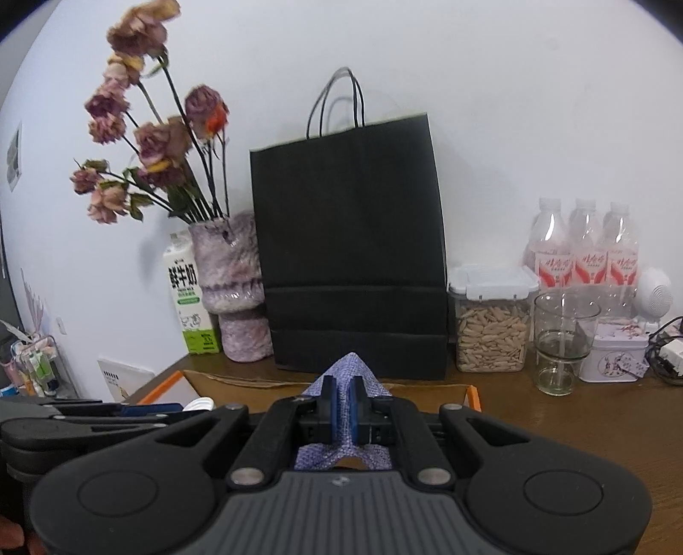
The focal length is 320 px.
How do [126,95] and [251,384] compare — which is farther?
[126,95]

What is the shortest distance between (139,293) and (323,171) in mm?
661

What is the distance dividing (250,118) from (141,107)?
1.157 ft

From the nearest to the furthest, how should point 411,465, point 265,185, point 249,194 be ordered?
point 411,465 → point 265,185 → point 249,194

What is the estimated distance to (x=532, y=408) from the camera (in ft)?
1.00

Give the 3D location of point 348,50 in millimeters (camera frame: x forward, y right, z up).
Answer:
(383, 9, 411)

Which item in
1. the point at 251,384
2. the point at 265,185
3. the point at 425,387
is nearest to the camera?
the point at 425,387

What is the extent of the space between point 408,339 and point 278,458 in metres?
0.35

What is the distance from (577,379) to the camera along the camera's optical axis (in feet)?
1.03

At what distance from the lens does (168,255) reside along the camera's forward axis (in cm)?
51.1

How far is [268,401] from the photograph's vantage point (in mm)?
327

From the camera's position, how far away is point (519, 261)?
425 millimetres

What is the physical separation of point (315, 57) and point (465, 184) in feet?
1.06

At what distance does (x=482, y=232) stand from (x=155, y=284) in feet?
2.41

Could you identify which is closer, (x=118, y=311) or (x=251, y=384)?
(x=251, y=384)

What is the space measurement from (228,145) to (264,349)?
37.9 centimetres

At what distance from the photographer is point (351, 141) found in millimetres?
346

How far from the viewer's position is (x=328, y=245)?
40.0 cm

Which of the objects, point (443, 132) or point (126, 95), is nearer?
point (443, 132)

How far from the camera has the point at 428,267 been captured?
357 millimetres

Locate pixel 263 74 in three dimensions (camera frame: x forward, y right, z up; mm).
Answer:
(437, -139, 412)

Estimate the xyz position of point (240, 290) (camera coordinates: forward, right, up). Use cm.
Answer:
(46.7, -15.5, 2.7)

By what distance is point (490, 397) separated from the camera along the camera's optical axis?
13.47 inches
